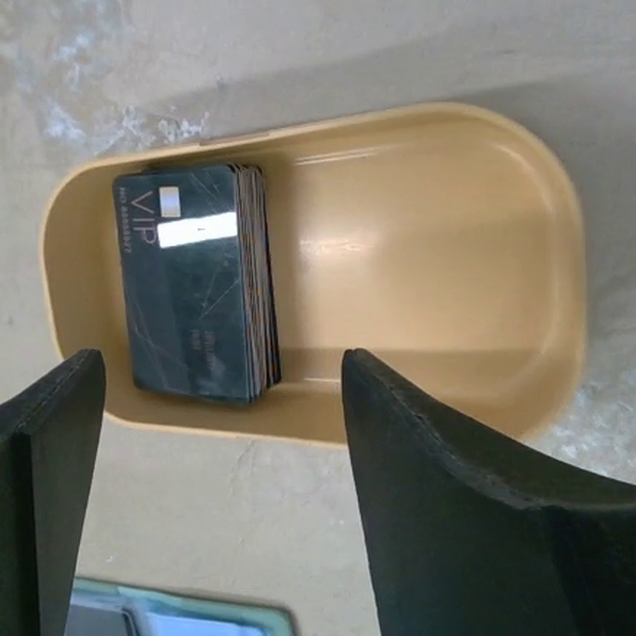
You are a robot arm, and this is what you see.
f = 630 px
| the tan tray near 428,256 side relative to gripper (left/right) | Right. |
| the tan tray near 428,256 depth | 21cm. |
